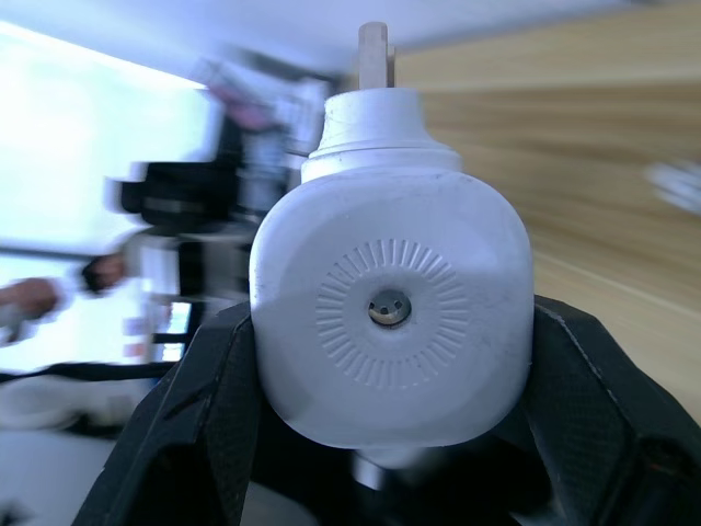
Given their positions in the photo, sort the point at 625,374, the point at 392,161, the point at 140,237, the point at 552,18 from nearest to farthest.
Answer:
the point at 625,374 < the point at 392,161 < the point at 140,237 < the point at 552,18

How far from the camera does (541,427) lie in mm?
82

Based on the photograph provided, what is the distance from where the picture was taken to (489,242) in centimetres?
8.0

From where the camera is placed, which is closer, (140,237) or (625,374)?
(625,374)

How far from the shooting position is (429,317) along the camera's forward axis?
0.083 metres

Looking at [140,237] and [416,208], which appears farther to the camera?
[140,237]

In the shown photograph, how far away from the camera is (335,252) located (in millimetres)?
81

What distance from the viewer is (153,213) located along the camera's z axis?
267mm

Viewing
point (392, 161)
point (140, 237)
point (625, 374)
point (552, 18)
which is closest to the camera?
point (625, 374)

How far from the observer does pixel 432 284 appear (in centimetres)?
8.2

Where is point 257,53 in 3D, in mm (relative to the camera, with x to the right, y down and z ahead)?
(-203, -447, 923)

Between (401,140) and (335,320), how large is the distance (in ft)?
0.125

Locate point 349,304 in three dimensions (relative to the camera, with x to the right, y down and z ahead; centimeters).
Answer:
(0.0, 0.9, 8.3)

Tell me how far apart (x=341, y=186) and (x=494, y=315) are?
0.038m

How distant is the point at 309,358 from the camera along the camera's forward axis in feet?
0.276

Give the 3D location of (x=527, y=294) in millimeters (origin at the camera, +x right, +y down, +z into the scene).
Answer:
(34, 7, 82)

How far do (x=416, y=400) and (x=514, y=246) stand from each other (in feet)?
0.116

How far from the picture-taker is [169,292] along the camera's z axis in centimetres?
26.2

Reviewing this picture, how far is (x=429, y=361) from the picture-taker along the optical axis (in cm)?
8.4

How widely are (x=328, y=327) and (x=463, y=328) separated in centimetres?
2.6

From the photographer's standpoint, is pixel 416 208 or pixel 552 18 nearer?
pixel 416 208

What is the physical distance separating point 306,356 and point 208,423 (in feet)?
0.085
